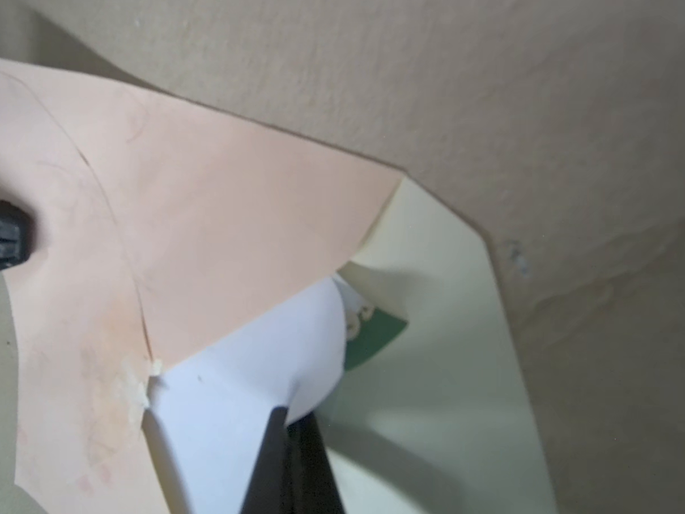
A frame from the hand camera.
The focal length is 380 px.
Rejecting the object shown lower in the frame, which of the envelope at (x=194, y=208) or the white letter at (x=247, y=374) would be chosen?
the envelope
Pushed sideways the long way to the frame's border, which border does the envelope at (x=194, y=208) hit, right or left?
right
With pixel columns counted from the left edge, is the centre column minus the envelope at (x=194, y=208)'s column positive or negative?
positive
